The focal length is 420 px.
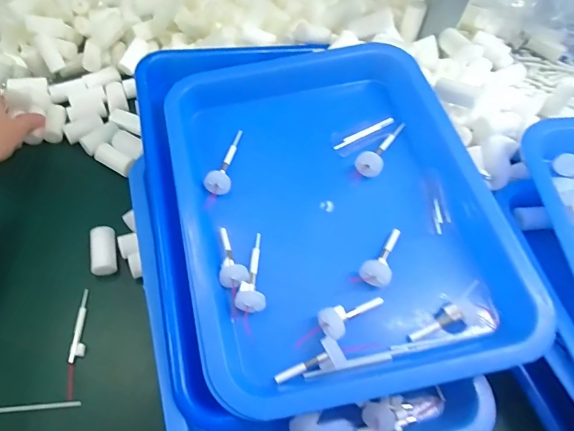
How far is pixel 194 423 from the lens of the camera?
25.1cm

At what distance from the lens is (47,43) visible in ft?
1.463

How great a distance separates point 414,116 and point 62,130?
34.6cm

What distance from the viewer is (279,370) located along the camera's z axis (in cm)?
28.2

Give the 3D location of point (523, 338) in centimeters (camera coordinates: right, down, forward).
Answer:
(14.5, 7.7, 28.9)

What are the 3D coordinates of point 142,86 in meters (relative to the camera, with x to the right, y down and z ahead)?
(-0.133, -0.117, 0.370)

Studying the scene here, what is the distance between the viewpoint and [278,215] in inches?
13.40

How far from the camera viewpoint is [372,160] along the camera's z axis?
1.157 ft

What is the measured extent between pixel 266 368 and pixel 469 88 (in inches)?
12.13

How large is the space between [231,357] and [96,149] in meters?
0.258

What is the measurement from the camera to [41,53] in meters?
0.445

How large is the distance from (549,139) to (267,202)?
247 millimetres

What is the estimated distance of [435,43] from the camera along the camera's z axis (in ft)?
1.491

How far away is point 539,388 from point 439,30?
1.112 feet

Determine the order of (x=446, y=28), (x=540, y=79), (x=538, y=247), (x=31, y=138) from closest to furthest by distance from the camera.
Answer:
1. (x=538, y=247)
2. (x=31, y=138)
3. (x=446, y=28)
4. (x=540, y=79)

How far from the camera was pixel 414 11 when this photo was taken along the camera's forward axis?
45.4cm

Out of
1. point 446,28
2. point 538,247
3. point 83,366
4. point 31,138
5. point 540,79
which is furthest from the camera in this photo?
point 540,79

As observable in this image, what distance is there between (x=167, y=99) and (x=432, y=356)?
0.285m

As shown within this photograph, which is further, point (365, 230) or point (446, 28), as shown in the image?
point (446, 28)

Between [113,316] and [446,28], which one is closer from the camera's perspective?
[113,316]

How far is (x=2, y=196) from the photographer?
378 mm

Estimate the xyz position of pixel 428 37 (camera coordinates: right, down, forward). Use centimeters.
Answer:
(13.9, -18.2, 45.9)

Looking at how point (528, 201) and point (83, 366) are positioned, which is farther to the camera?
point (528, 201)
